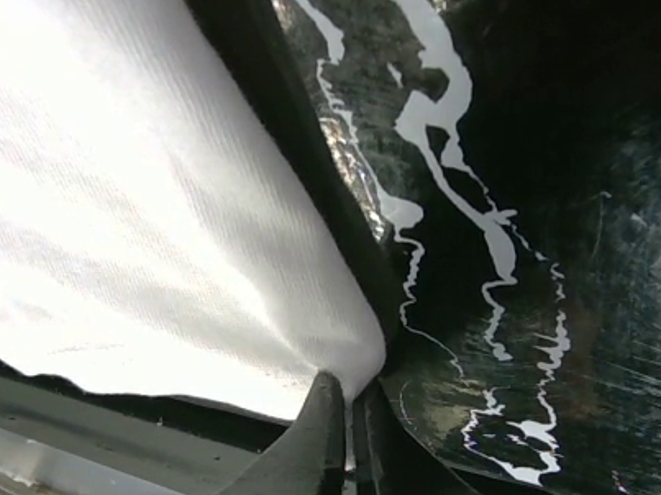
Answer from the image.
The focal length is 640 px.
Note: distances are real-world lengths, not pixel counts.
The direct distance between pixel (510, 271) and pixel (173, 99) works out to 54 mm.
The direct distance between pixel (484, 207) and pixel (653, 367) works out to 42 mm.
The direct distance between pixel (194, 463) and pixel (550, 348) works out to 231 mm.
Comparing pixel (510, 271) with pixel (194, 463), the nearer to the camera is pixel (510, 271).
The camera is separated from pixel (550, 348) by 108 mm.
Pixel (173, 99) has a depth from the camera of 89 mm.
